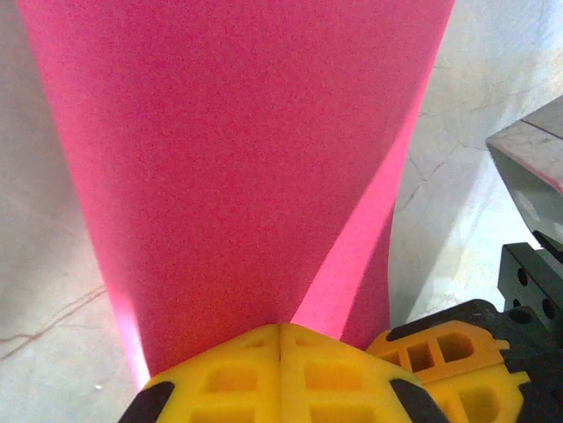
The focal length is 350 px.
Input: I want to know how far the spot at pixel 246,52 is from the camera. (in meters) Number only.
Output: 0.072
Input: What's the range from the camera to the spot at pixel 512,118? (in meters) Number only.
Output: 0.204
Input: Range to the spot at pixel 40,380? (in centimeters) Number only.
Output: 5.9
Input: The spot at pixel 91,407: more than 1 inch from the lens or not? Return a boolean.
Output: True
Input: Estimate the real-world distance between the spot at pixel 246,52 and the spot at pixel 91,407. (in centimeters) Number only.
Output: 7.7
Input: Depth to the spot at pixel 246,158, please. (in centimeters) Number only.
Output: 7.7
